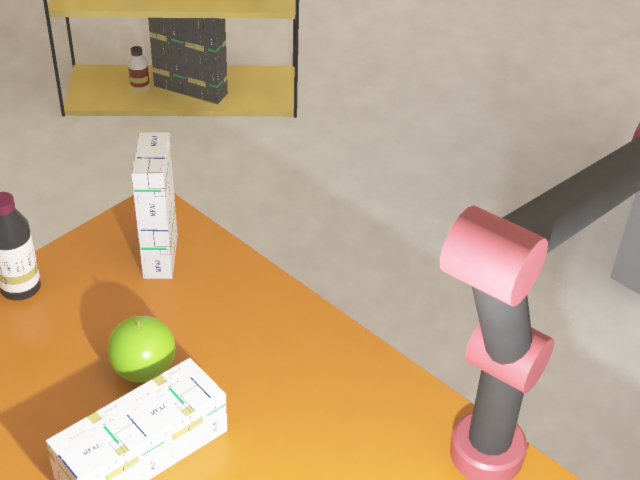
The depth of the box at (155, 204) is 4.5 feet.
From the look of it, the surface at (359, 361) is 4.5 feet from the camera.
The surface at (349, 232) sits 8.1 feet from the camera.
The camera is separated from the surface at (499, 466) by 4.0 feet.
The distance from the camera to the surface at (123, 402) is 4.0 feet.
The range from the camera to the surface at (155, 456) is 3.9 feet.
The straight-line distance between the surface at (349, 232) and the box at (155, 204) is 3.7 feet.
